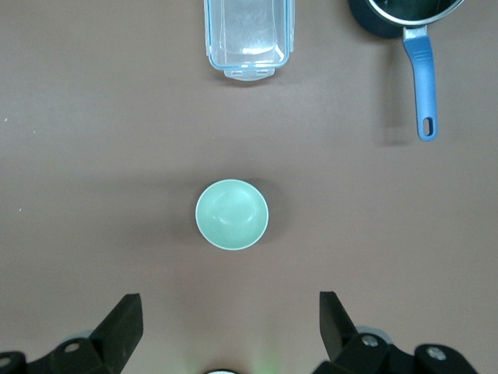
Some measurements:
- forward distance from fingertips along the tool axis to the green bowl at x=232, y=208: 43.5 centimetres
